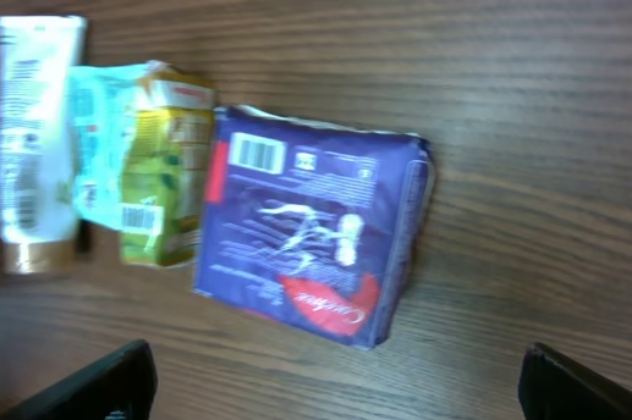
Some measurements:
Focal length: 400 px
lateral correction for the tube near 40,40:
left
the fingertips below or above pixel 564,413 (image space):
above
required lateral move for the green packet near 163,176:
left
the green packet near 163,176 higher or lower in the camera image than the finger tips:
higher
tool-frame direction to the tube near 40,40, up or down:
up
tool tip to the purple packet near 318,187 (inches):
5.3
